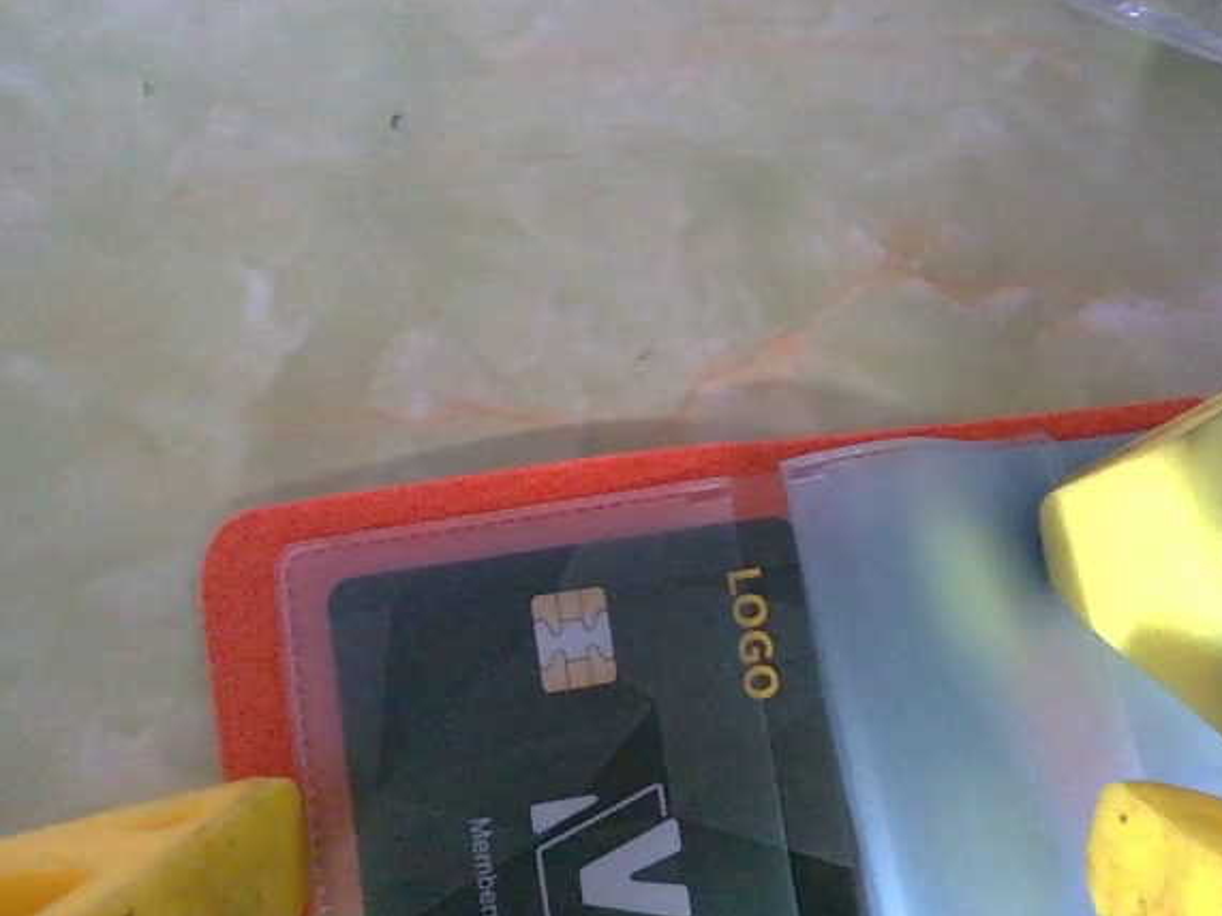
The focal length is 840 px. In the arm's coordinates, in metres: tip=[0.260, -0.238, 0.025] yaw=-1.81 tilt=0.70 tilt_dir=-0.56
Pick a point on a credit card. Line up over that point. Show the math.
Credit card: pixel (536, 812)
Spot straight below the gripper: (685, 765)
Gap right in the image ~ -0.016 m
Gap up in the image ~ -0.005 m
Image right, in the arm's axes = (cos(yaw), sin(yaw)) = (cos(-1.81), sin(-1.81)) = (-0.237, -0.972)
Image up, in the arm's axes = (-sin(yaw), cos(yaw)) = (0.972, -0.237)
Move = gap right * image right + gap up * image up = -0.016 * (-0.237, -0.972) + (-0.005) * (0.972, -0.237) = (-0.001, 0.017) m
Goal = tip + move = (0.260, -0.238) + (-0.001, 0.017) = (0.259, -0.221) m
Length of the move = sqrt((-0.001)**2 + 0.017**2) = 0.017 m
Already lined up (within 0.02 m)? 0.017 < 0.02, so yes
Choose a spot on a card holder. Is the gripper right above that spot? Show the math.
Card holder: pixel (253, 638)
Spot straight below the gripper: (685, 765)
Gap right in the image ~ -0.049 m
Gap up in the image ~ 0.014 m
Image right, in the arm's axes = (cos(yaw), sin(yaw)) = (cos(-1.81), sin(-1.81)) = (-0.237, -0.972)
Image up, in the arm's axes = (-sin(yaw), cos(yaw)) = (0.972, -0.237)
Move = gap right * image right + gap up * image up = -0.049 * (-0.237, -0.972) + 0.014 * (0.972, -0.237) = (0.025, 0.044) m
Goal = tip + move = (0.260, -0.238) + (0.025, 0.044) = (0.285, -0.194) m
Length of the move = sqrt(0.025**2 + 0.044**2) = 0.051 m
Lined up (within 0.02 m)? 0.051 >= 0.02, so no
